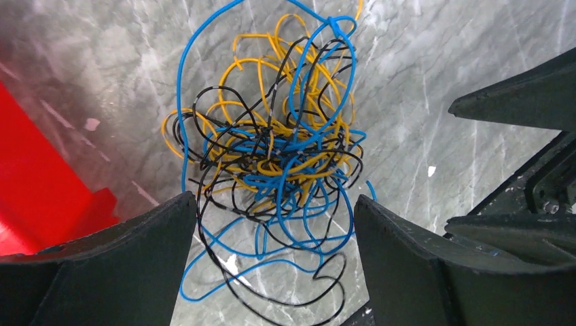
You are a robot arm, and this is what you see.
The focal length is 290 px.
Between the surface at (553,138) and the surface at (301,234), the more distant from the lens is the surface at (553,138).
Of the surface at (94,81) and the surface at (282,221), the one farther from the camera is the surface at (282,221).
Along the camera's viewing axis, the surface at (468,103) is 6.9 inches out.
The camera sees the surface at (558,160) at a depth of 11.5 inches.
The camera sees the surface at (140,30) at a depth of 5.9 inches.
